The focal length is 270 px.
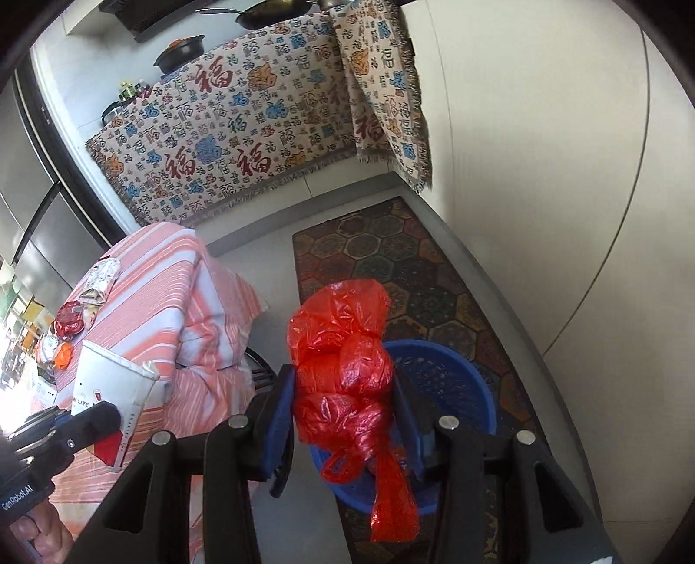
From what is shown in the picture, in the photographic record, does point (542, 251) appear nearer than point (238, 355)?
Yes

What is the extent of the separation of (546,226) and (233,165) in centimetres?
91.6

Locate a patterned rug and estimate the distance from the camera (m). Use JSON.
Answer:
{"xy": [391, 251], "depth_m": 0.849}

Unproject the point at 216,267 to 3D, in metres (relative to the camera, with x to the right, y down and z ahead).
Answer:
(-0.244, -0.064, 0.476)

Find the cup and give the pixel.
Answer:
(113, 390)

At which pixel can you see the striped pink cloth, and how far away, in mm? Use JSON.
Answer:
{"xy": [165, 277], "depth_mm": 284}

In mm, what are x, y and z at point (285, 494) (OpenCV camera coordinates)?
(-136, 460, 498)

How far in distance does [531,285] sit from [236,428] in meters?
0.509

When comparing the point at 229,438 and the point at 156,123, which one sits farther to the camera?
the point at 156,123

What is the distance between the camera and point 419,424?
7.6cm

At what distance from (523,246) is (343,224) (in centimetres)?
71.0

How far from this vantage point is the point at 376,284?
13.4 centimetres

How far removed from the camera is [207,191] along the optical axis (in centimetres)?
83.0

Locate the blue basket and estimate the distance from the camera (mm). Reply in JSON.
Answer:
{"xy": [451, 382], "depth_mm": 382}

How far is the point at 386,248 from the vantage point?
863mm

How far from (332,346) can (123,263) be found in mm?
506

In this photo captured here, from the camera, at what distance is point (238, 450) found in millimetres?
65

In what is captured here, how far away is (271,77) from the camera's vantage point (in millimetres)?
591

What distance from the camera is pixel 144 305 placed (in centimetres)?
26.2

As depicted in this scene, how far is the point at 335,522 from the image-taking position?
43.4cm

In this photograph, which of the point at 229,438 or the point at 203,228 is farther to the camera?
the point at 203,228

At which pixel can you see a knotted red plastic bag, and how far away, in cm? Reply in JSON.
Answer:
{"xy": [342, 347], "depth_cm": 11.0}
